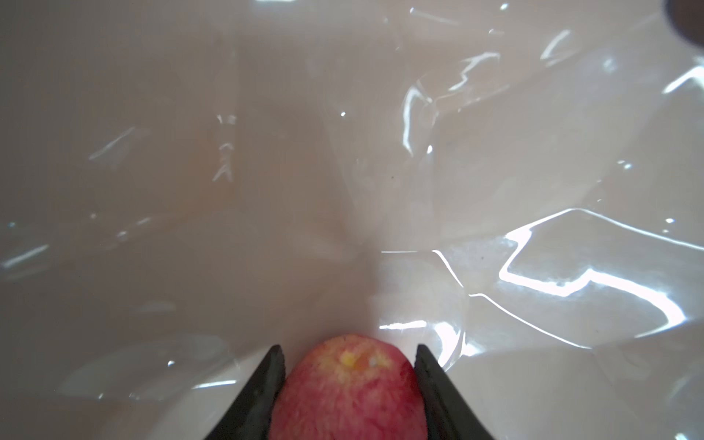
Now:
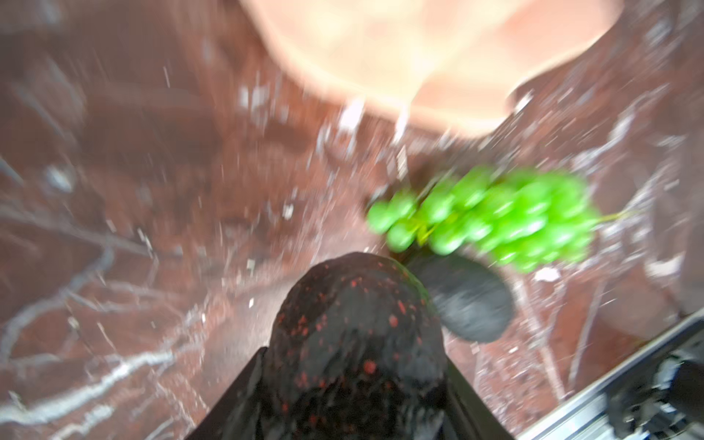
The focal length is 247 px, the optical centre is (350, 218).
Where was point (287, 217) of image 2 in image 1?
out of view
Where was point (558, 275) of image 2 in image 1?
out of view
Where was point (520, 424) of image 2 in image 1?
out of view
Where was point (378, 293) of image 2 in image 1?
moved
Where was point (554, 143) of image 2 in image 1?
out of view
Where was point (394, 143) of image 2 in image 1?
out of view
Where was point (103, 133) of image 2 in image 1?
out of view
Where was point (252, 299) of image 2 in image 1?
out of view
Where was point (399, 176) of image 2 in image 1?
out of view
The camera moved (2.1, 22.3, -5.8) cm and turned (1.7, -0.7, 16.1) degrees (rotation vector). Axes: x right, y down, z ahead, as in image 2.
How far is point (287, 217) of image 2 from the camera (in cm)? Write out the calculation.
Match in image 1: out of view, so can't triangulate
Estimated depth ~ 17.3 cm
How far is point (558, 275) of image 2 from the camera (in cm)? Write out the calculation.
Match in image 1: out of view, so can't triangulate
Estimated depth ~ 25.4 cm
